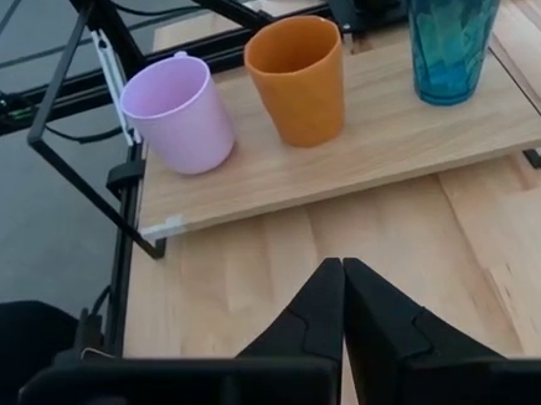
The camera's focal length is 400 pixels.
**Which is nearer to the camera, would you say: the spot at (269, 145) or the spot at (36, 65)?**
The spot at (269, 145).

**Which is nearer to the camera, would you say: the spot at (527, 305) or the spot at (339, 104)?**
The spot at (527, 305).

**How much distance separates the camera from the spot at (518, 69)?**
Approximately 18.0 in.

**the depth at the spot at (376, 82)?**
Approximately 17.7 in.

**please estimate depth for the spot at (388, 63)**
Approximately 18.2 in.

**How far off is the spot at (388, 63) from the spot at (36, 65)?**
Approximately 104.0 in.

